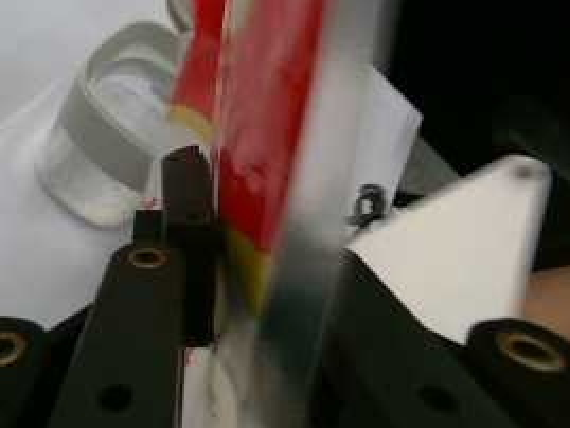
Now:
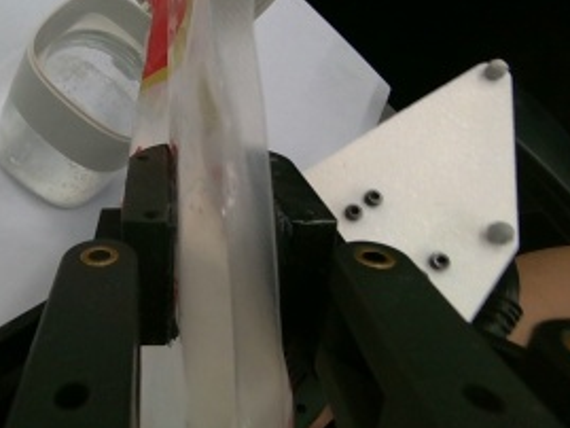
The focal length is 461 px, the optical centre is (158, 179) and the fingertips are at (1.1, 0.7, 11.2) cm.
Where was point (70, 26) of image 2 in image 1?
[117, 54]
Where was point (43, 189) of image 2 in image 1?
[85, 210]
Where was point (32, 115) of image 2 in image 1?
[79, 135]
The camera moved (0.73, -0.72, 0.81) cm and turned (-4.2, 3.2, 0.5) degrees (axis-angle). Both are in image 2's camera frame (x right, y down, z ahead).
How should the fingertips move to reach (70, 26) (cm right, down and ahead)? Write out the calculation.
Same point in image 1: (117, 54)
Lens distortion: small
Without the rotation = (117, 54) rotated by (4.2, -3.2, -0.5) degrees = (88, 16)
Shift in x = 88 − 70 = 18 px
Pixels from centre = 88 − 158 = -70 px
Depth = (focal length × move right − pixels from centre × move ahead) / shift = (461 × 0.73 − (-70) × 0.81) / 18 = (336.53 − (-56.7)) / 18 = 393.23 / 18 = 21.8 cm
Right of the camera = (x − centre x) × depth / focal length = (70 − 158) × 21.8 / 461 = -4.2 cm
Down from the camera = (y − centre y) × depth / focal length = (26 − 179) × 21.8 / 461 = -7.2 cm
Offset = (right, down, depth) − fingertips = (-4.2, -7.2, 21.8) − (1.1, 0.7, 11.2) = (-5.3, -7.9, 10.6) cm
Between the fingers? no
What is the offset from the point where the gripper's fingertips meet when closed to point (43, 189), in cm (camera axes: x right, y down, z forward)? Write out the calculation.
Same point in image 1: (85, 210)
Lens distortion: small
Without the rotation = (85, 210) rotated by (4.2, -3.2, -0.5) degrees = (59, 177)
Shift in x = 59 − 43 = 16 px
Pixels from centre = 59 − 158 = -99 px
Depth = (focal length × move right − pixels from centre × move ahead) / shift = (461 × 0.73 − (-99) × 0.81) / 16 = (336.53 − (-80.19)) / 16 = 416.72 / 16 = 26.0 cm
Right of the camera = (x − centre x) × depth / focal length = (43 − 158) × 26.0 / 461 = -6.5 cm
Down from the camera = (y − centre y) × depth / focal length = (189 − 179) × 26.0 / 461 = 0.6 cm
Offset = (right, down, depth) − fingertips = (-6.5, 0.6, 26.0) − (1.1, 0.7, 11.2) = (-7.6, -0.1, 14.8) cm
Between the fingers? no
